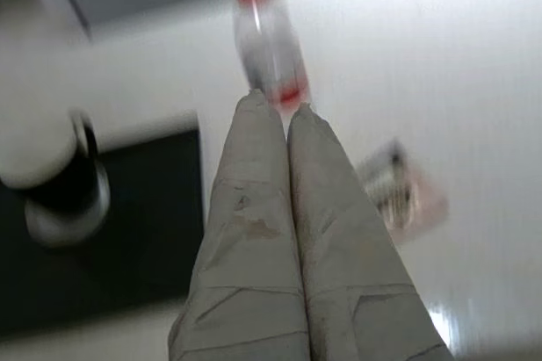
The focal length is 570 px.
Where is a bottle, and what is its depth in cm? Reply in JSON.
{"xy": [266, 43], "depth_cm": 54.7}
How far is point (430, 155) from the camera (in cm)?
58.4
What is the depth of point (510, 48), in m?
0.653
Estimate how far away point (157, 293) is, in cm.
55.8
